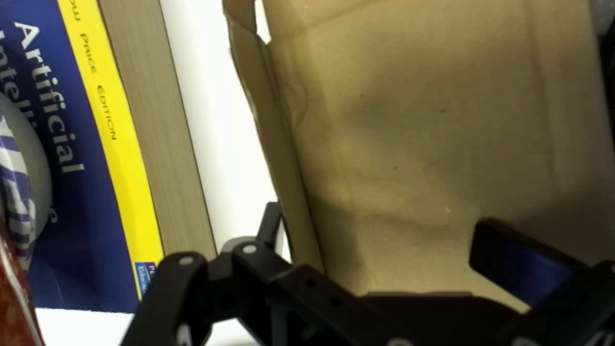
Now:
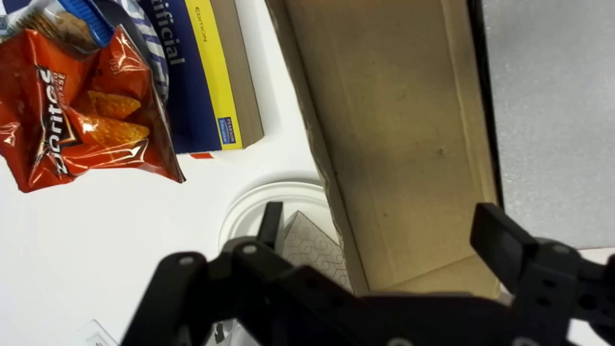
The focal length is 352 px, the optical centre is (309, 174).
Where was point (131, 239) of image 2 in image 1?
out of view
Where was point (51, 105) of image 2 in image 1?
out of view
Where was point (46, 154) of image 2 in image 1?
out of view
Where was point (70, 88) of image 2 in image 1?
out of view
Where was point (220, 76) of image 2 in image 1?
[138, 196]
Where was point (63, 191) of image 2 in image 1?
out of view
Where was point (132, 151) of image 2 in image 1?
out of view
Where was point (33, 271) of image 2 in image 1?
out of view
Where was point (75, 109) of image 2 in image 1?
out of view
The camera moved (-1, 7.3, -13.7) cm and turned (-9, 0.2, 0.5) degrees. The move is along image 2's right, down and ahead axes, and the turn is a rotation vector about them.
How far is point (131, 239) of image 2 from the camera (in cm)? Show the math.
Same point in image 1: out of view, so can't triangulate
Depth ~ 51.3 cm
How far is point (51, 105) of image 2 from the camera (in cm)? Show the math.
Same point in image 1: out of view, so can't triangulate
Depth ~ 28.7 cm
